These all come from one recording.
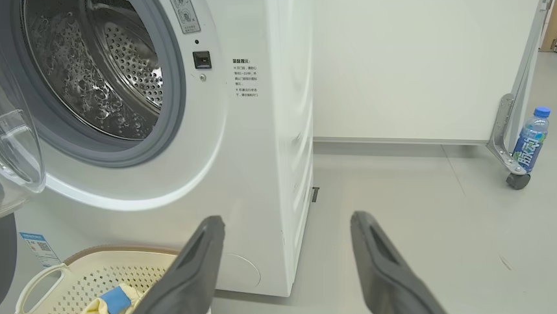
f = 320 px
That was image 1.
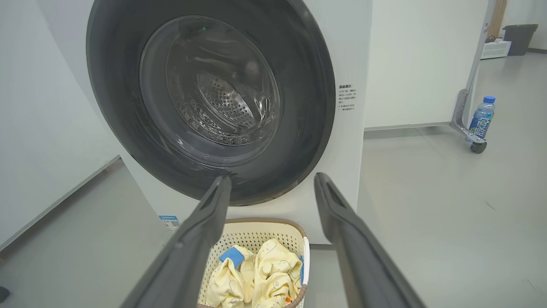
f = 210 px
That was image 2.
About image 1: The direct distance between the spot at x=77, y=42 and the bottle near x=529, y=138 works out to 117 centimeters.
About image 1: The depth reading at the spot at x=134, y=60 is 72 centimeters.
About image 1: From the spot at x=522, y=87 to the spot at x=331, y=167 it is 62 centimeters.
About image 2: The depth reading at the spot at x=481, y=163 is 79 centimeters.
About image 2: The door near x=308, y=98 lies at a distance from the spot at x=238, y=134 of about 21 centimeters.
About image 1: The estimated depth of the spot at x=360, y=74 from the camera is 99 centimeters.
